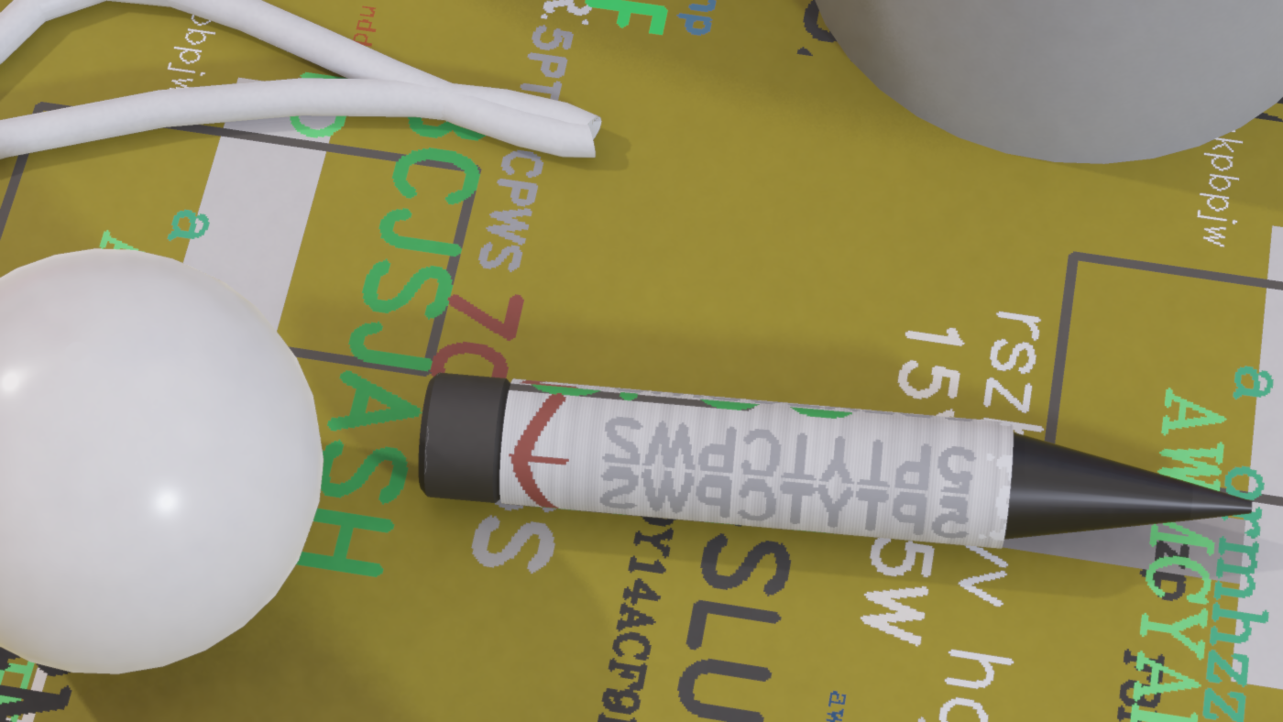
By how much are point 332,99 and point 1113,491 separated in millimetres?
134

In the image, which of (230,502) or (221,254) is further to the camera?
(221,254)

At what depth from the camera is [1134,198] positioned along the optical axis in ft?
1.588

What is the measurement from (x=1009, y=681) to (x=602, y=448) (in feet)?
0.213

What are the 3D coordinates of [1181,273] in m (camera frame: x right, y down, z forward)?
(0.080, -0.013, 0.477)

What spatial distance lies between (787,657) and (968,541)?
3.0 cm

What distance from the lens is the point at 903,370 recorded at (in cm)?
46.8

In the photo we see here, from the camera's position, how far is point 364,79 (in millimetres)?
490

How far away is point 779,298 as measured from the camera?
475 mm

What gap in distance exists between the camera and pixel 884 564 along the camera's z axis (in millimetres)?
452

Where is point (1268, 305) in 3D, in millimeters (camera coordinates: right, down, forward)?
(93, -8, 474)

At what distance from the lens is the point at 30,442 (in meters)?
0.401

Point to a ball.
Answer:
[144,461]

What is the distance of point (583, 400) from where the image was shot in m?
0.446

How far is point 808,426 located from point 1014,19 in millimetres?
68

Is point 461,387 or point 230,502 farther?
point 461,387

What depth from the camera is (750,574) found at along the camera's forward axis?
45.1 cm

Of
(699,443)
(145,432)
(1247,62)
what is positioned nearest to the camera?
(145,432)
